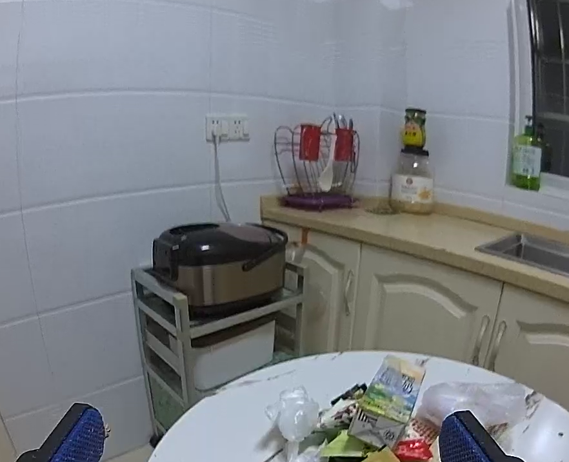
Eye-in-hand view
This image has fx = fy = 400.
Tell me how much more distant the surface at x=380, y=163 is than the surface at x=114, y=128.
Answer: 20.4 inches, approximately.
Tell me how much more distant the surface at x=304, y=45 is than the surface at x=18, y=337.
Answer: 22.1 inches, approximately.
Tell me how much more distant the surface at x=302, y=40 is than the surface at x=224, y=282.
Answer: 16.5 inches, approximately.
